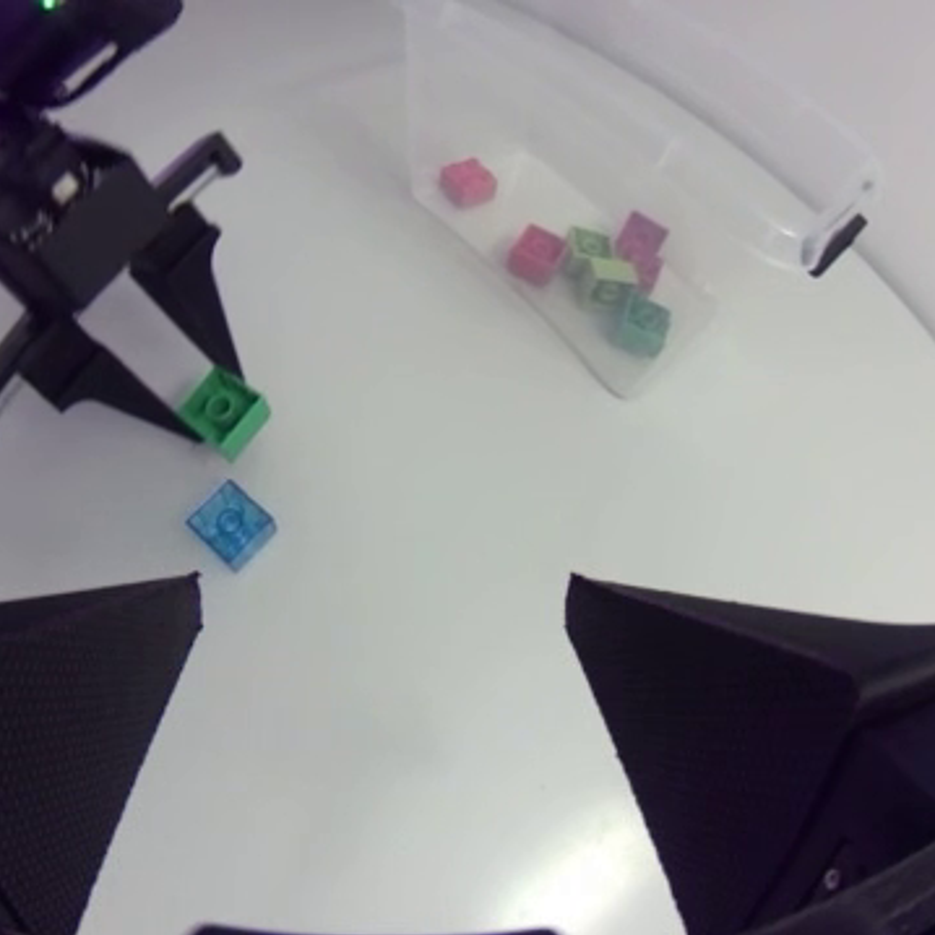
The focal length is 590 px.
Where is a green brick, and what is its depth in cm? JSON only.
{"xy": [222, 407], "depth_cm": 28.0}
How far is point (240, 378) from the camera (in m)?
0.279
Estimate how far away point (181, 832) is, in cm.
22.5
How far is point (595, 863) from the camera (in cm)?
22.8
